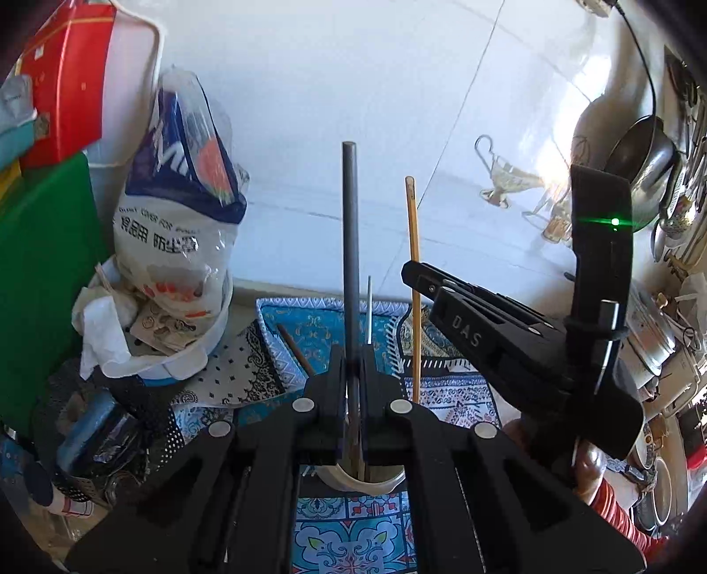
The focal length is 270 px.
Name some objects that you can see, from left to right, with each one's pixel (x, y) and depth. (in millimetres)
- plastic bag: [181, 207], 184 mm
- blue patterned cloth: [190, 419], 252 mm
- blue patterned cloth: [251, 413], 287 mm
- blue patterned cloth: [314, 332], 404 mm
- blue patterned cloth: [464, 399], 382 mm

